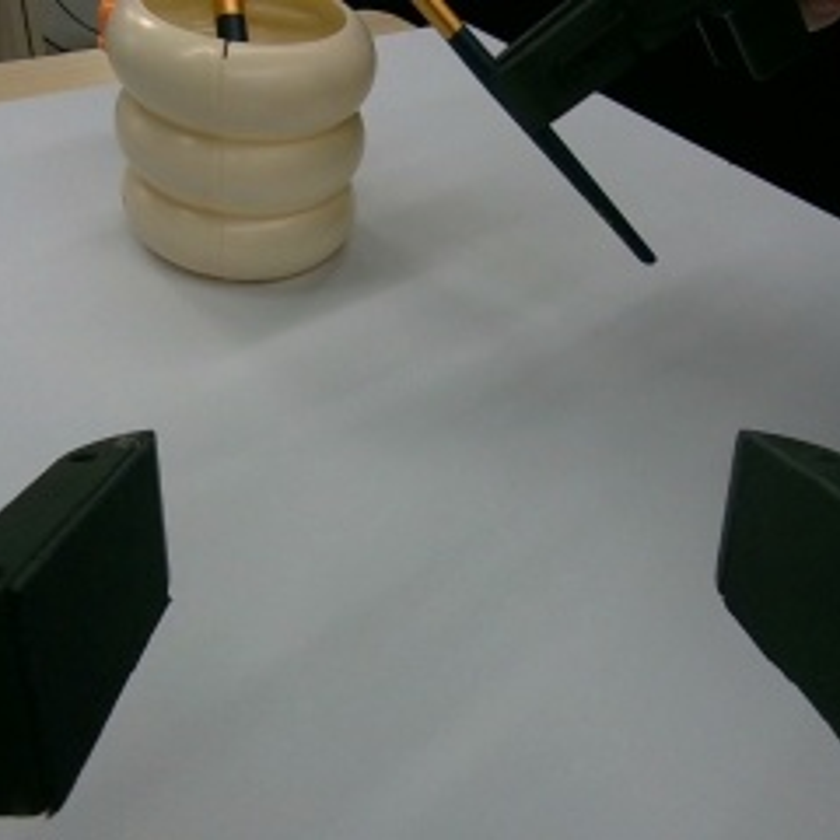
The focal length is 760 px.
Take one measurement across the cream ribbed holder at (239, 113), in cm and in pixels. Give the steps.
Physical span ~ 9.6 cm
Edge pixels: (120, 140), (362, 140)
Span in the image = 362 - 120 = 242 px
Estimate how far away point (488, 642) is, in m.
0.230
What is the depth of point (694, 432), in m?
0.310
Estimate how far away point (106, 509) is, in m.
0.083
